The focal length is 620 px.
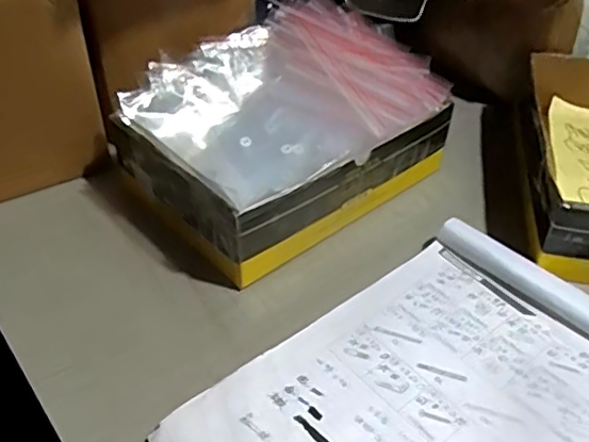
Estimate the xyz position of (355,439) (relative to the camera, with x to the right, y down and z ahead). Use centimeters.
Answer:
(3.8, 13.7, 37.8)

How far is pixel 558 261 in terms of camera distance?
0.48 meters

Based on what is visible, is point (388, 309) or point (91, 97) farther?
point (91, 97)

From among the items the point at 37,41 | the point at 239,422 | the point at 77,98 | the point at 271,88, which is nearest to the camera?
the point at 239,422

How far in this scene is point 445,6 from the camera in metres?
0.70

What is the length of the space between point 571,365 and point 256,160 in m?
0.30

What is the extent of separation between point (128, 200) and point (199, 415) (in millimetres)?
238

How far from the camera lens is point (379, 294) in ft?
1.53

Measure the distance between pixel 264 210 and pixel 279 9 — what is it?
0.25 meters

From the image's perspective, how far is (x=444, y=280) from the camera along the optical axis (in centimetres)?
47.8

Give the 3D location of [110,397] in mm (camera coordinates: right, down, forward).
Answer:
(-122, 118, 408)

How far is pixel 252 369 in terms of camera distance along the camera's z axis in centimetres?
41.5

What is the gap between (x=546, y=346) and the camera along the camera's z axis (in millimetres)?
431

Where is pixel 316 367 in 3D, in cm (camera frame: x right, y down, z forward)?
(1.5, 10.1, 41.8)

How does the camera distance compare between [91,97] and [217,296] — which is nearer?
[217,296]

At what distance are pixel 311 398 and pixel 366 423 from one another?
0.04 m

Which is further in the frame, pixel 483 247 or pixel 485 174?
pixel 485 174

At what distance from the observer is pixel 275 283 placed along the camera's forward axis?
0.49 m

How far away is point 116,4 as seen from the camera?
0.55m

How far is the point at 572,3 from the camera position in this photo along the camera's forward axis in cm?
59.1

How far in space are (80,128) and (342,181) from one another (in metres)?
0.23

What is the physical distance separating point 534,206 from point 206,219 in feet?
0.87

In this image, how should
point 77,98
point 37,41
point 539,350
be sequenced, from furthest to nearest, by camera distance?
point 77,98, point 37,41, point 539,350
